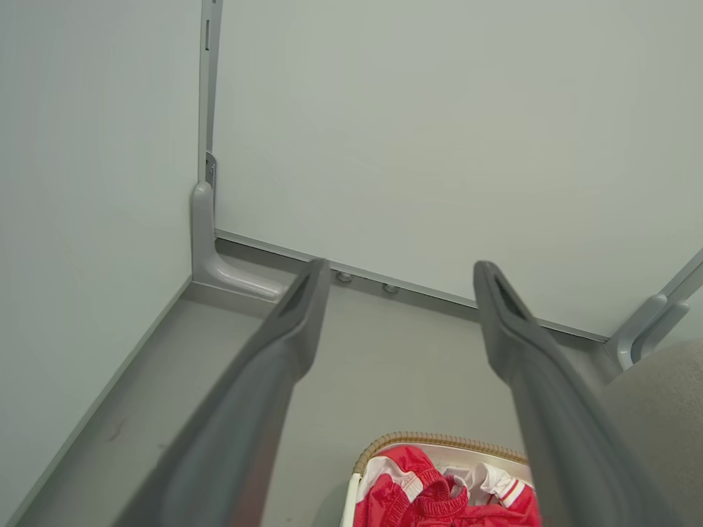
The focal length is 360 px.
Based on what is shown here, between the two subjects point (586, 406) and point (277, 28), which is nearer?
point (586, 406)

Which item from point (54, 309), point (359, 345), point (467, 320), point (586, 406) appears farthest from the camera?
point (467, 320)

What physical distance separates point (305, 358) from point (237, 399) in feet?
0.07

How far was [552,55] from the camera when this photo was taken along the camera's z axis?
47.9 centimetres

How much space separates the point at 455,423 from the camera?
630 millimetres

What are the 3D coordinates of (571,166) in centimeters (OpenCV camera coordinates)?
(38.2, -16.9, 57.4)

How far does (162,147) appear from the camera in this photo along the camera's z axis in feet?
1.39

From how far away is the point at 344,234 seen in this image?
2.347ft

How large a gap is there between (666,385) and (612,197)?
0.33m

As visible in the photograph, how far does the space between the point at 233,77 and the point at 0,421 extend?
501mm

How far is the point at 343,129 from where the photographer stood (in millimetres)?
589

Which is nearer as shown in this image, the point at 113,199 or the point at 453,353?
the point at 113,199

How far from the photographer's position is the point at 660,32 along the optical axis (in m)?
0.43

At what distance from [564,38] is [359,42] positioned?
0.973ft

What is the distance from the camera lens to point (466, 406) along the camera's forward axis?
661 mm

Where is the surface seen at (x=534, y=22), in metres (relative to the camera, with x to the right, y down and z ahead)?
(0.257, -0.340, 0.457)

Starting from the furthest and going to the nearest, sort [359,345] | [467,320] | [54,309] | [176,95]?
1. [467,320]
2. [359,345]
3. [176,95]
4. [54,309]

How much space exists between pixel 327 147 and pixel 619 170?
510 mm

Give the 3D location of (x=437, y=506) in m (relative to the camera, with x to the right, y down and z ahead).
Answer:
(0.099, 0.282, 0.405)

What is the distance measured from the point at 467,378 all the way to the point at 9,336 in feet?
2.23

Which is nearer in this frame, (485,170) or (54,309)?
(54,309)

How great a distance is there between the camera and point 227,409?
6.5 centimetres

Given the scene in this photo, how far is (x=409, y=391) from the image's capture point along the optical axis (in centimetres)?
66.0
